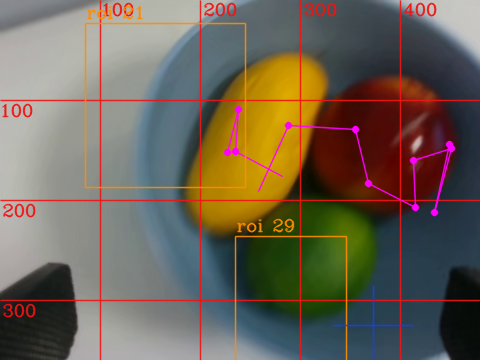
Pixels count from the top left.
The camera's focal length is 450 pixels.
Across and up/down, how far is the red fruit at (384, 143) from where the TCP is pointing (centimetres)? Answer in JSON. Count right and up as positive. {"right_cm": 6.6, "up_cm": 0.6}
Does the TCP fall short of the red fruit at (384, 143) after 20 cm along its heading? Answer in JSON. {"answer": false}
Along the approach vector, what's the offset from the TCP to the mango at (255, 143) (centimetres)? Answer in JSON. {"answer_cm": 11.7}
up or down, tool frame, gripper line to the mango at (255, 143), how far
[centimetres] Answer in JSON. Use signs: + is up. {"up_cm": 0.4}
